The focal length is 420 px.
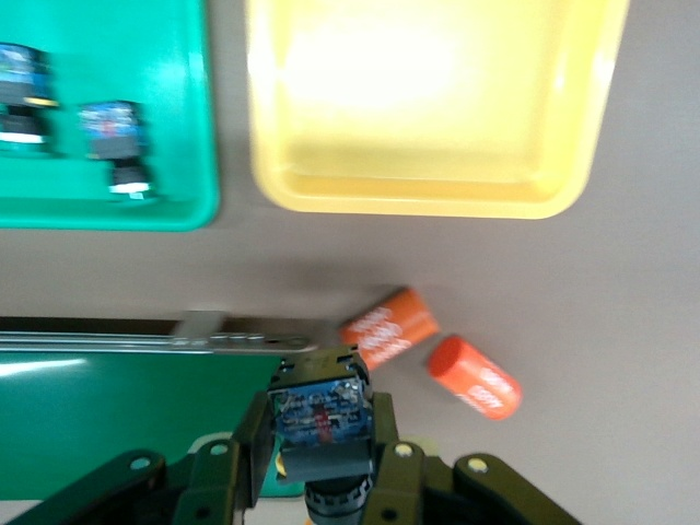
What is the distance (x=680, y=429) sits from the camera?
0.479 meters

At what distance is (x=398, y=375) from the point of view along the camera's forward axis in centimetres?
43.3

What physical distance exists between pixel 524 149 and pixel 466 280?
0.415 ft

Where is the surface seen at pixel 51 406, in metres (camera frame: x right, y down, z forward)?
(-0.244, 0.115, 0.340)

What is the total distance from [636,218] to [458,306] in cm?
18.1

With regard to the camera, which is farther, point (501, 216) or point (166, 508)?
point (501, 216)

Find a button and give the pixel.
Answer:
[318, 416]

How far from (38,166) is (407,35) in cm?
31.4

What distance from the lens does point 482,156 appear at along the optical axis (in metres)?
0.358

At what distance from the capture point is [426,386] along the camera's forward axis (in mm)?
440

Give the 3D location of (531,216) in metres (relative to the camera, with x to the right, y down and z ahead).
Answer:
(0.149, -0.041, 0.353)

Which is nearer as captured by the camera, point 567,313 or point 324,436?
point 324,436

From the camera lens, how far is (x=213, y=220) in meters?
0.367

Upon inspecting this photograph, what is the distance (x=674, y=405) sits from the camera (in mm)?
466

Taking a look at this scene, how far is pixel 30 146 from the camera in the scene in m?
0.313

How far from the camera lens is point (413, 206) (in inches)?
13.61

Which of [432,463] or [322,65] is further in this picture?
[322,65]

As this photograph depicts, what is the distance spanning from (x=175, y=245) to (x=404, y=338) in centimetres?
21.8
